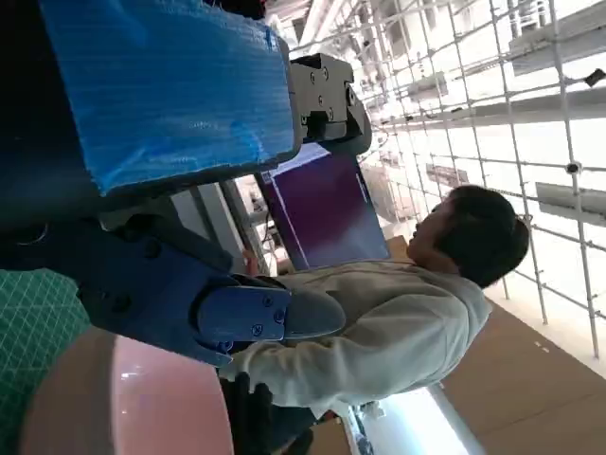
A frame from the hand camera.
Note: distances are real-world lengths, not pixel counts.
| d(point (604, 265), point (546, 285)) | 0.6 m |
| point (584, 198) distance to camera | 2.6 m |
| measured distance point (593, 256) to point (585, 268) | 0.1 m |
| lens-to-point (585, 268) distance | 2.7 m |
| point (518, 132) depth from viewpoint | 3.1 m |
